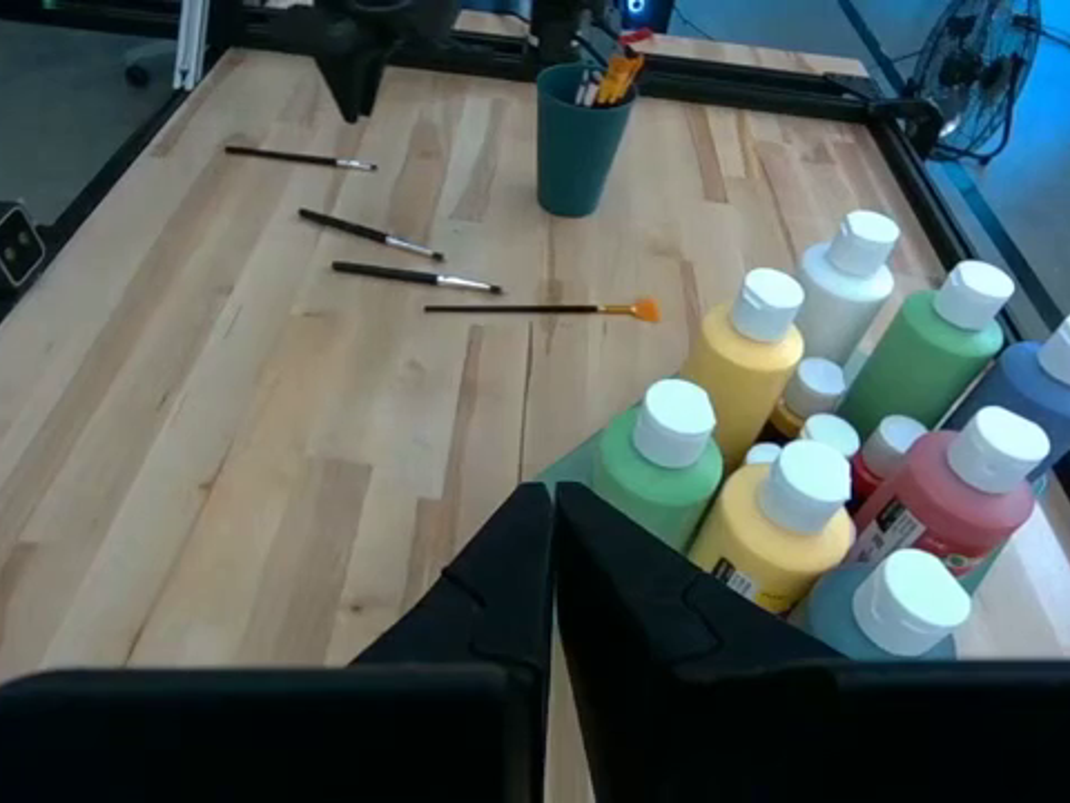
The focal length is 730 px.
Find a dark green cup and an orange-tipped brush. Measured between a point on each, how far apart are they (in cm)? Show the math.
Dark green cup: at (578, 132), depth ≈ 56.2 cm
Orange-tipped brush: at (643, 311), depth ≈ 55.6 cm
Difference in the image plane ≈ 14.8 cm
Depth difference = 56.2 - 55.6 = 0.6 cm
Straight-line distance = √(difference in the image plane² + depth difference²) = √(14.8² + 0.6²) = 14.8 cm
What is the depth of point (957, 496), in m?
0.276
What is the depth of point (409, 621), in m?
0.066
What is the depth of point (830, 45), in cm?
324.0
